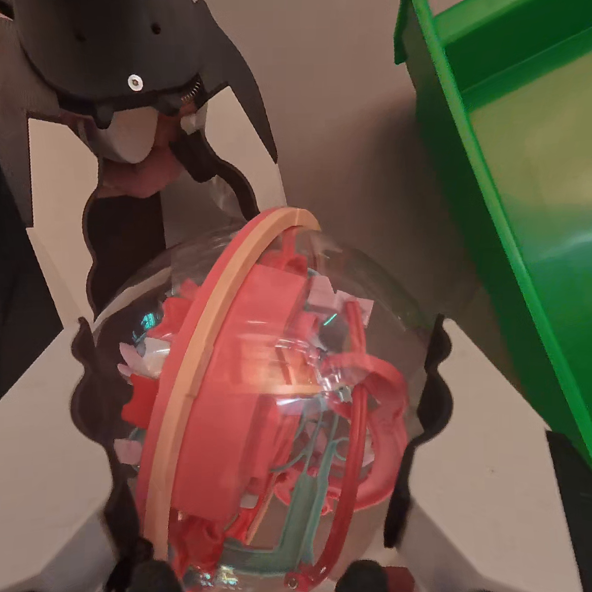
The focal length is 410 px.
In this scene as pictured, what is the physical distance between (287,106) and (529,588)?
27.8cm

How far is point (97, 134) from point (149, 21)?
52mm

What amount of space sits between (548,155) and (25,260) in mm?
381

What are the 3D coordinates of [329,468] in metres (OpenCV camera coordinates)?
(0.009, 0.050, 0.111)

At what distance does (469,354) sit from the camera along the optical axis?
0.367 feet

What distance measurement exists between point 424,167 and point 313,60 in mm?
98

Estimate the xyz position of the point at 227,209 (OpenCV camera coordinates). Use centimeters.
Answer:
(-4.2, -4.9, 25.1)

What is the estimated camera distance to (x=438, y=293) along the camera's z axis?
0.254 m

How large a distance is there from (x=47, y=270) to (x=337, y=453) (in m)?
0.136

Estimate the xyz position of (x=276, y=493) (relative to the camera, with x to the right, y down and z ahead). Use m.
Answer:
(-0.006, 0.056, 0.108)

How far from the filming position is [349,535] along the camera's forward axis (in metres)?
0.132

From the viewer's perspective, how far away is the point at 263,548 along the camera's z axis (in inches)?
4.17

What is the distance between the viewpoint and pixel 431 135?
23.4 centimetres

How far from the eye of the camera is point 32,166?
15.8cm

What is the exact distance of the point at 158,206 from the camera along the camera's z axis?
0.975 feet

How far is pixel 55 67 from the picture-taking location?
0.158m

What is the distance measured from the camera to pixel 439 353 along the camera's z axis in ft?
0.389
